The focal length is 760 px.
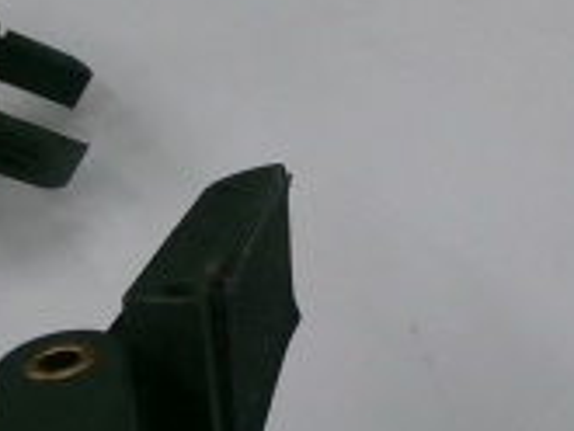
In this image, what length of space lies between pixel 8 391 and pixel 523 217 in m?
0.26

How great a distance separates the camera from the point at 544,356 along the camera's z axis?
25.5cm

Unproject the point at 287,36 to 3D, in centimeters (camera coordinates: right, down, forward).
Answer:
(0.1, -9.6, 40.6)

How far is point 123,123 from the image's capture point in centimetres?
37.9

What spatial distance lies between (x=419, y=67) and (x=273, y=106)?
0.07 meters

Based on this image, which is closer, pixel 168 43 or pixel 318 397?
pixel 318 397

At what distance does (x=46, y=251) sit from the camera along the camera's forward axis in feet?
1.08

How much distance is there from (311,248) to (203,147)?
0.272 ft

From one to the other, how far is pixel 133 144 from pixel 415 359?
0.18 m

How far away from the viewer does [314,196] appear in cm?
32.5

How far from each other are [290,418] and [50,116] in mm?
213

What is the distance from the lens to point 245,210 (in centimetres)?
9.0

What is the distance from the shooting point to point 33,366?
73 mm

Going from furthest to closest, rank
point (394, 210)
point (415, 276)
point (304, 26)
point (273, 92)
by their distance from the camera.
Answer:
point (304, 26), point (273, 92), point (394, 210), point (415, 276)

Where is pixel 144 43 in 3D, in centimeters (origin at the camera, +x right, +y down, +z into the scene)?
(-7.5, -9.3, 42.2)

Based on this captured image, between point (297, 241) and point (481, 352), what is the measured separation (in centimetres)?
8.8

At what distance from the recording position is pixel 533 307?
0.879 feet

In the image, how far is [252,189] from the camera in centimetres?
9.6

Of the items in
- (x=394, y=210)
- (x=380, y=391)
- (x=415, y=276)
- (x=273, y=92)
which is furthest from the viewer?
(x=273, y=92)

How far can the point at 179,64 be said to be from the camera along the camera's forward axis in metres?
0.41

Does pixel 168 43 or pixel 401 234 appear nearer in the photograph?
pixel 401 234

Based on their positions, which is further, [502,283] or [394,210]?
[394,210]

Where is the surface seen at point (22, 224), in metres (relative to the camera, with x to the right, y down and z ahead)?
(-0.110, 0.003, 0.344)
